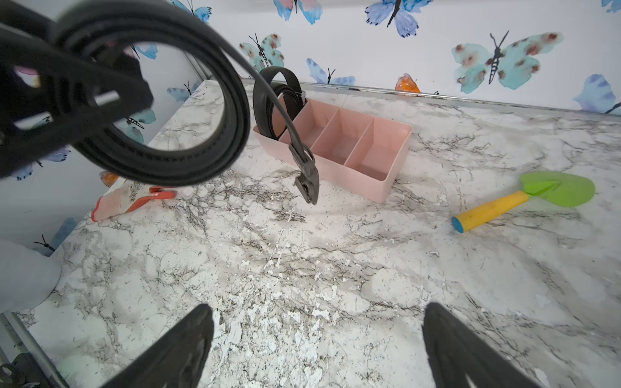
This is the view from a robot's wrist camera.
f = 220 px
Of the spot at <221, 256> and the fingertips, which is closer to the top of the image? the spot at <221, 256>
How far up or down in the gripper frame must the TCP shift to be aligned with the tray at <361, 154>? down 3.6 cm
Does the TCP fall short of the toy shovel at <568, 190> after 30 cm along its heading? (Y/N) N
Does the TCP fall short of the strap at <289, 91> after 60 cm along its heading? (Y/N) N
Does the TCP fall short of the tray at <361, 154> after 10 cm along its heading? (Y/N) Y
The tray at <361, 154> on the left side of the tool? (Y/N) N
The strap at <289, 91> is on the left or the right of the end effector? left
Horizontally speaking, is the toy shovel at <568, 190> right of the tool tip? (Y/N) Y
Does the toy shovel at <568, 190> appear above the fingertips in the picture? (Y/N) Y
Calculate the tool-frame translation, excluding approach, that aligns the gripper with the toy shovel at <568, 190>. right 35.6 cm, down 4.5 cm
